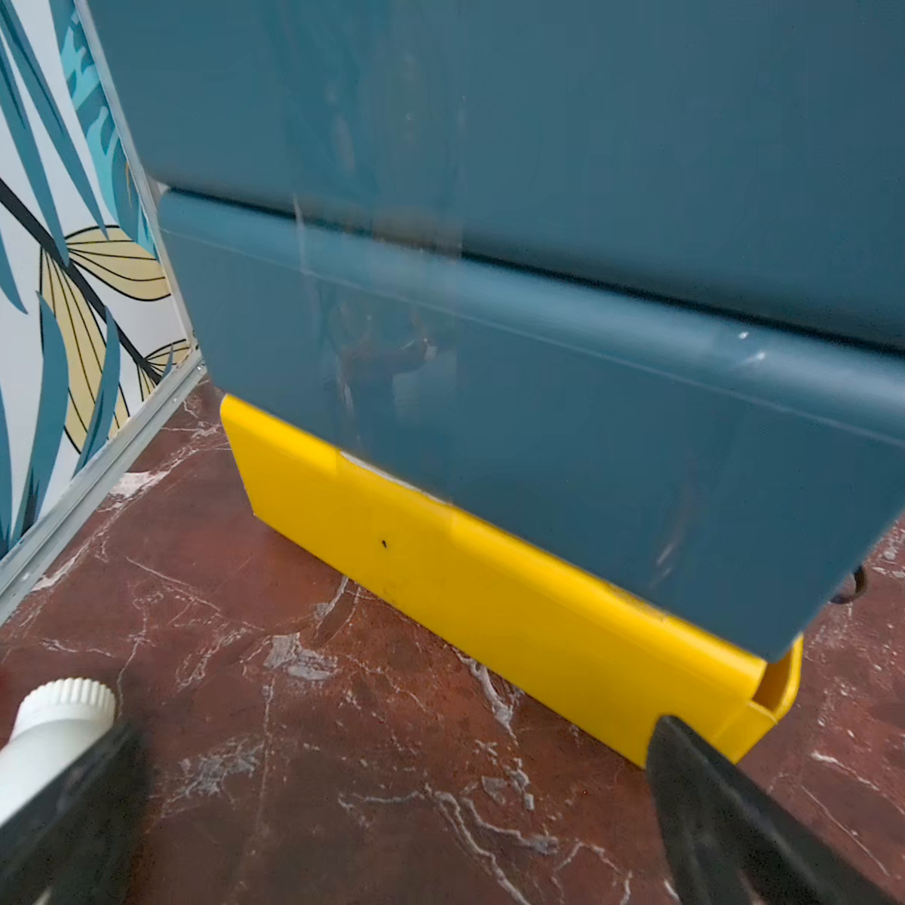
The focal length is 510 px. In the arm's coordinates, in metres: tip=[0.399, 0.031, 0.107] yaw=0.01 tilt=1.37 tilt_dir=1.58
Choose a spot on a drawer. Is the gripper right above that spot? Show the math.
Drawer: pixel (533, 351)
Going straight down, the gripper lands at: (401, 888)
Gap right in the image: about 0.032 m
Gap up in the image: about 0.054 m
Image right, in the arm's axes = (cos(yaw), sin(yaw)) = (cos(0.01), sin(0.01)) = (1.000, 0.010)
Image up, in the arm's axes = (-sin(yaw), cos(yaw)) = (-0.010, 1.000)
Move = gap right * image right + gap up * image up = 0.032 * (1.000, 0.010) + 0.054 * (-0.010, 1.000) = (0.031, 0.054) m
New position = tip + move = (0.399, 0.031) + (0.031, 0.054) = (0.430, 0.085) m
Distance to move = sqrt(0.031^2 + 0.054^2) = 0.062 m
Lined up (within 0.02 m)? 0.062 >= 0.02, so no
